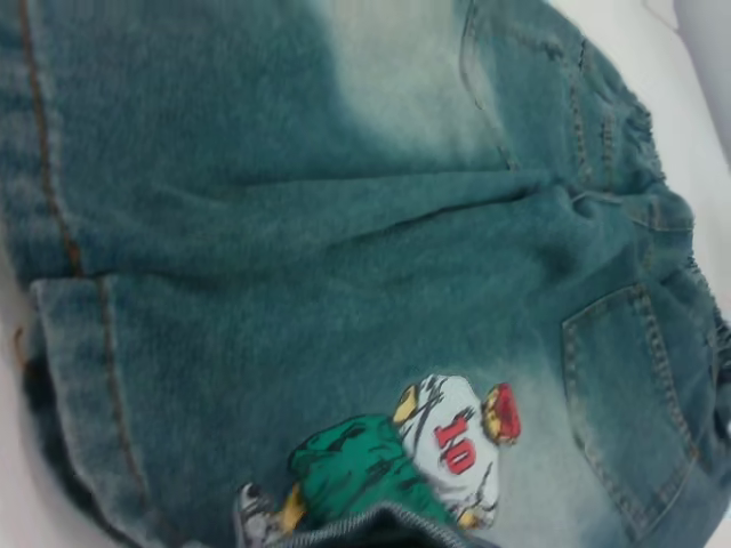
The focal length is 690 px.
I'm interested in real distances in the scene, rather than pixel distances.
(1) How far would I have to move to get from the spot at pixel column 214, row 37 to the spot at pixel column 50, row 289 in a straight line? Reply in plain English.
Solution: The spot at pixel column 50, row 289 lies at a distance from the spot at pixel column 214, row 37 of about 11.1 cm.
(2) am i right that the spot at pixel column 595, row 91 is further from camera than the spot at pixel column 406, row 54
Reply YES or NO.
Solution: YES.
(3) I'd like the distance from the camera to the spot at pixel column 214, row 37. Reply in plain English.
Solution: From where the picture was taken, the spot at pixel column 214, row 37 is about 22.9 cm away.
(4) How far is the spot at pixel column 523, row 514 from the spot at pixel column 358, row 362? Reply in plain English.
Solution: distance from the spot at pixel column 523, row 514 to the spot at pixel column 358, row 362 is roughly 10.7 cm
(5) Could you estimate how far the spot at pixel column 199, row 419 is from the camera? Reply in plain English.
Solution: The distance from the camera to the spot at pixel column 199, row 419 comes out to 18.3 cm.
